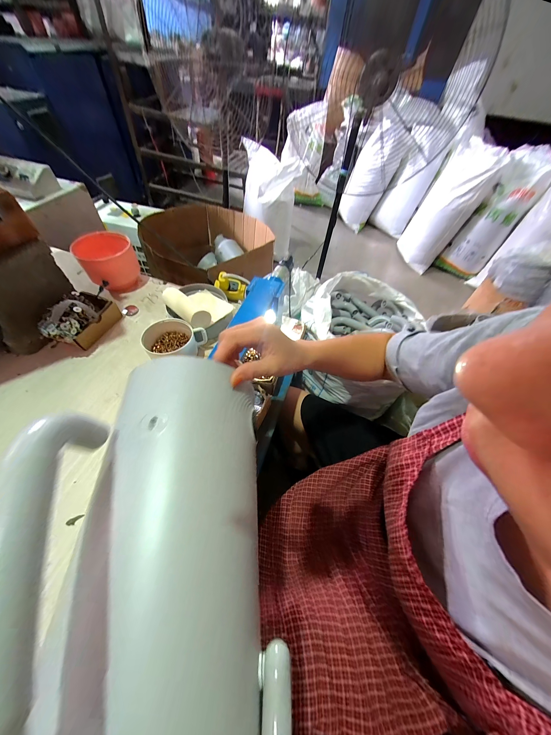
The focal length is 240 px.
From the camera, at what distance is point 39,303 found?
55.9 cm

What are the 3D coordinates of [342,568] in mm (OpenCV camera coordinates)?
(115, 344, 405)

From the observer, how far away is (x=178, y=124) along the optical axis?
1.605 m

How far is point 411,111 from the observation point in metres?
1.295

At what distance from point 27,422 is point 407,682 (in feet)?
2.469

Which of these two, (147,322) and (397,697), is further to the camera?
(147,322)

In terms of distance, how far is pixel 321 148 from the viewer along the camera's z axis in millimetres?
1404

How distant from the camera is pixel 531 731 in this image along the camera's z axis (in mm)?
148

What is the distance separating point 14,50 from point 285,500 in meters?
2.594

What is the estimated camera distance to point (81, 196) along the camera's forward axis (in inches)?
37.25

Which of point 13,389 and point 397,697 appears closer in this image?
point 397,697

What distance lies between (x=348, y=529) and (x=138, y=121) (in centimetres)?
278.7

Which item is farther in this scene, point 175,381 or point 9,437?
point 9,437

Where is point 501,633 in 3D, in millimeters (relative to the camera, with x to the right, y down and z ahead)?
(160, 188, 168)

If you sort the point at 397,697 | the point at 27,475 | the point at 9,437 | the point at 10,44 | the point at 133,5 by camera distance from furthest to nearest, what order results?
1. the point at 133,5
2. the point at 10,44
3. the point at 9,437
4. the point at 397,697
5. the point at 27,475

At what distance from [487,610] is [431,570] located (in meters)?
0.084

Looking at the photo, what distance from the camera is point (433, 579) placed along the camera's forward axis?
0.249 meters

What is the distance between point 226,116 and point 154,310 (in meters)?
1.378

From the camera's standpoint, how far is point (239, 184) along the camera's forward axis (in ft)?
7.322

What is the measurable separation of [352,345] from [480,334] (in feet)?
0.528

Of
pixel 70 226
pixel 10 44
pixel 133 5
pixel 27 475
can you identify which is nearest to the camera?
pixel 27 475

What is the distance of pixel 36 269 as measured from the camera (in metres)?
0.522

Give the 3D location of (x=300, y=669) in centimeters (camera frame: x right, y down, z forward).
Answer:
(3.1, 36.5, 28.7)
